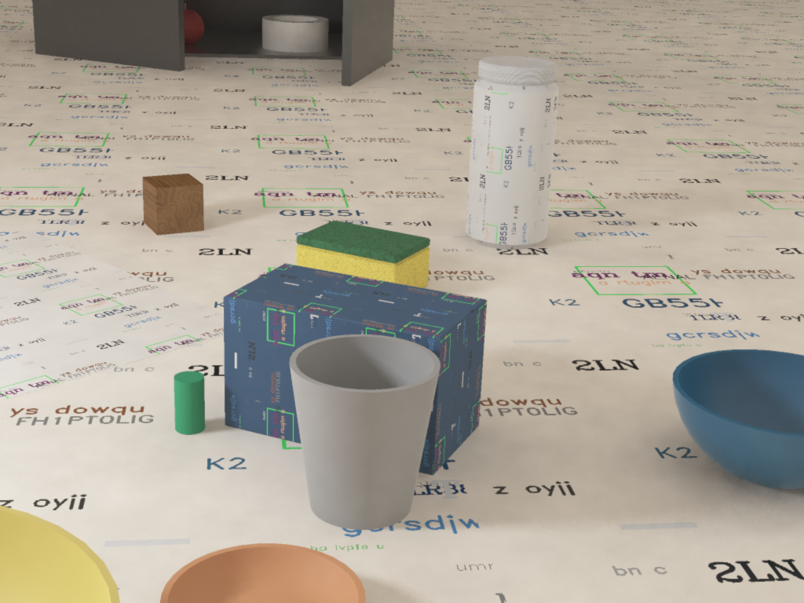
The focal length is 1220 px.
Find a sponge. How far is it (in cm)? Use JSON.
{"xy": [366, 253], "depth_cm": 88.6}
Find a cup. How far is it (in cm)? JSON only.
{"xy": [363, 425], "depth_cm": 56.1}
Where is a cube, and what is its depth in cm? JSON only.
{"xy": [173, 203], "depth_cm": 103.0}
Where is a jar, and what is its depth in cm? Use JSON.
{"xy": [512, 151], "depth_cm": 99.9}
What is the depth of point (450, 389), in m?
0.645
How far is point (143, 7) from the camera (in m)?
1.803
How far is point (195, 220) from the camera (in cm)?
104.3
